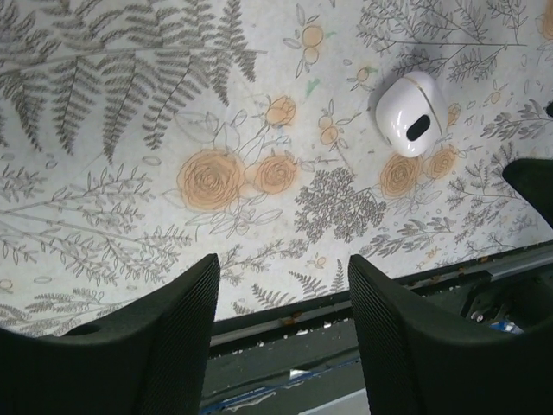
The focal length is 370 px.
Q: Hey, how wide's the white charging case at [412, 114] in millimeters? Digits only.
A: 44
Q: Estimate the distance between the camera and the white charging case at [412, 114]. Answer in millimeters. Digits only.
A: 231
